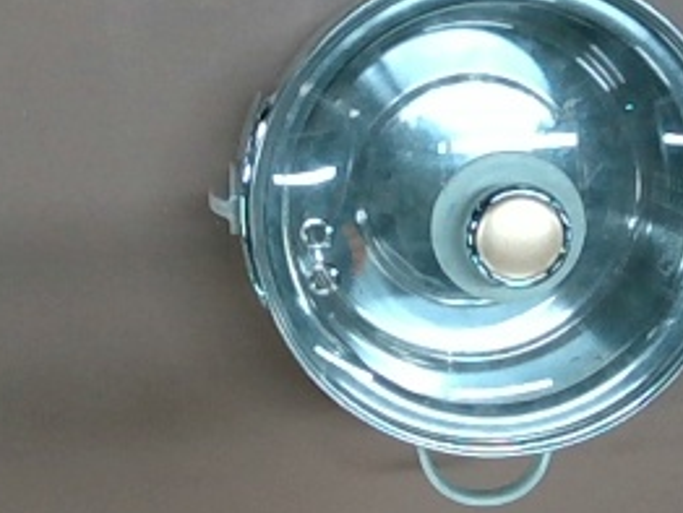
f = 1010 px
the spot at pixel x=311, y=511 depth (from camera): 64 cm
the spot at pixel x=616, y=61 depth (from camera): 50 cm
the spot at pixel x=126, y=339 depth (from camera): 62 cm
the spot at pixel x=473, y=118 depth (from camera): 58 cm
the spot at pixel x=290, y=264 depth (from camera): 49 cm
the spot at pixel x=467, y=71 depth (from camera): 57 cm
